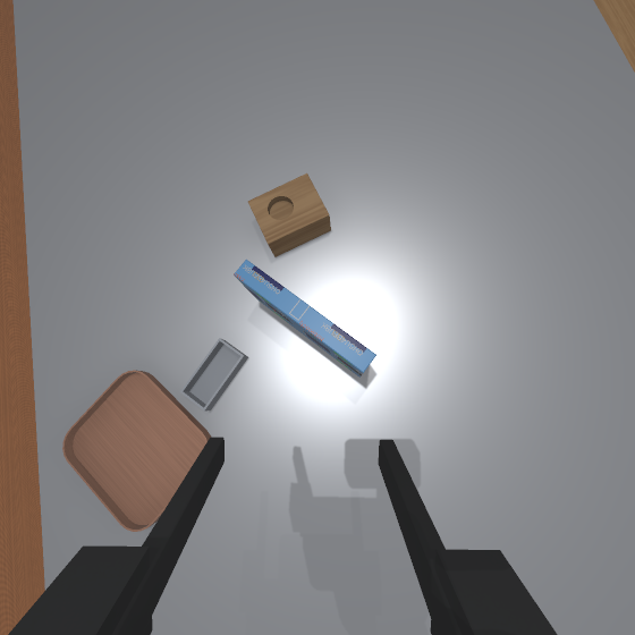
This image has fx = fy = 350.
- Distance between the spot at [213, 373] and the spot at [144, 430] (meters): 0.096
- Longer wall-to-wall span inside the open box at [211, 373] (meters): 0.066
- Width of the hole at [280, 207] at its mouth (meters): 0.029
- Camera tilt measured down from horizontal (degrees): 77
